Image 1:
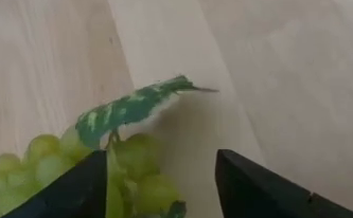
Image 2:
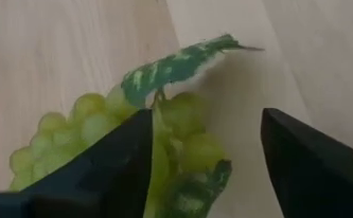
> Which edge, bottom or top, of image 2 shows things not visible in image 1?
bottom
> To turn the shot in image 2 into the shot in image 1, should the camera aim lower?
no
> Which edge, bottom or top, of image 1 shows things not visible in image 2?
top
